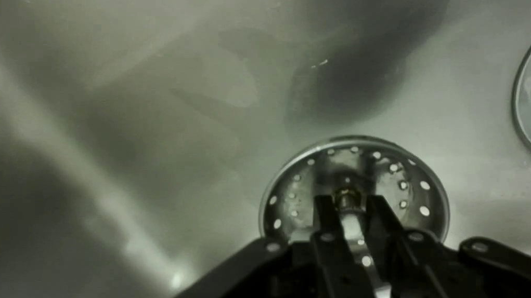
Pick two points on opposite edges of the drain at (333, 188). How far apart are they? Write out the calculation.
True size ≈ 7.5 cm
Endpoints: (268, 188), (442, 188)
Size in the image = 442 − 268 = 174 px
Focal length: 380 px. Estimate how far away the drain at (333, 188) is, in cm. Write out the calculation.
Distance from the camera = focal length × true size ÷ size in the image = 380 × 7.5 ÷ 174 = 16.4 cm
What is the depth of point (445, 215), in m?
0.17
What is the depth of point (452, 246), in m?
0.27
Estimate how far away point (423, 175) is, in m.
0.16
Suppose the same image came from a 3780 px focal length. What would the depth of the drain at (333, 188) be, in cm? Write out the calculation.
Distance from the camera = focal length × true size ÷ size in the image = 3780 × 7.5 ÷ 174 = 162.9 cm
